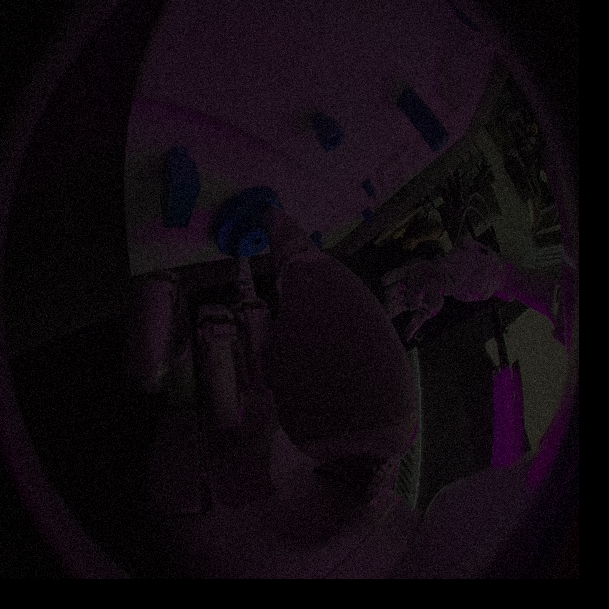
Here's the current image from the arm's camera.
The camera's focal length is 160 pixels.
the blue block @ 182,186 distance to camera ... 4.9 cm
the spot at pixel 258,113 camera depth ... 5.2 cm
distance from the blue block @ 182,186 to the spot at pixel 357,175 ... 17.8 cm
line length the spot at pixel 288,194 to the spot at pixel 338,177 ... 4.7 cm
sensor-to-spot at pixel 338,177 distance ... 12.8 cm
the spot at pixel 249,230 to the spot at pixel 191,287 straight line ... 12.0 cm
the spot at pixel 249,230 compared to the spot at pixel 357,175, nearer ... the spot at pixel 249,230
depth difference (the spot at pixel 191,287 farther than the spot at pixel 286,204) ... 3.7 cm
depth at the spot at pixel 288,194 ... 13.4 cm
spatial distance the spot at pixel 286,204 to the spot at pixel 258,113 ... 9.3 cm
